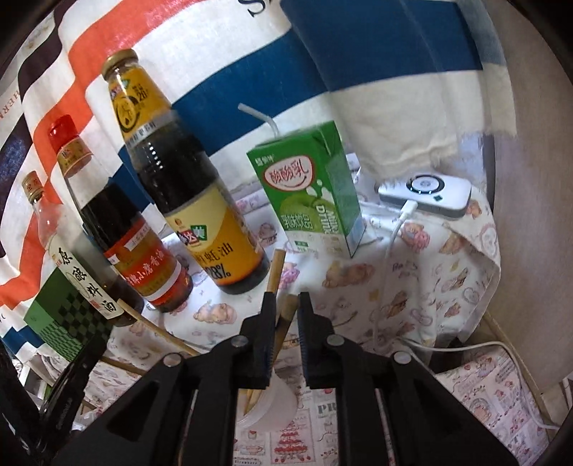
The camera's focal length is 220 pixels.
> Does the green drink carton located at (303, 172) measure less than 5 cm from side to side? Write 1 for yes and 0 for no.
0
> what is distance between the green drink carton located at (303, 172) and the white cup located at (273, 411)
Approximately 21.7 cm.
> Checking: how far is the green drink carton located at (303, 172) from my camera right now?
Approximately 14.9 cm.
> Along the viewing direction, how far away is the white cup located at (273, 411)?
Approximately 16.7 cm.
